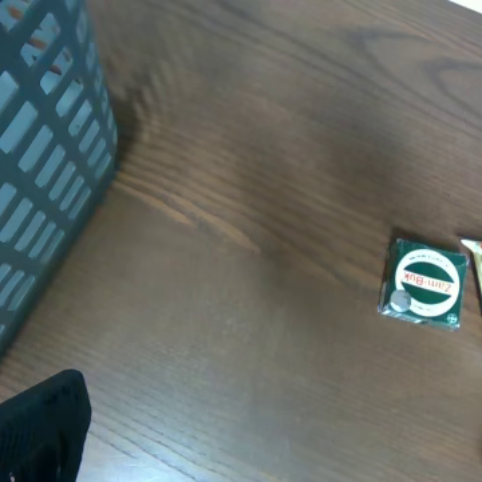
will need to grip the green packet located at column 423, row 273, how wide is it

It measures about 6.4 cm.

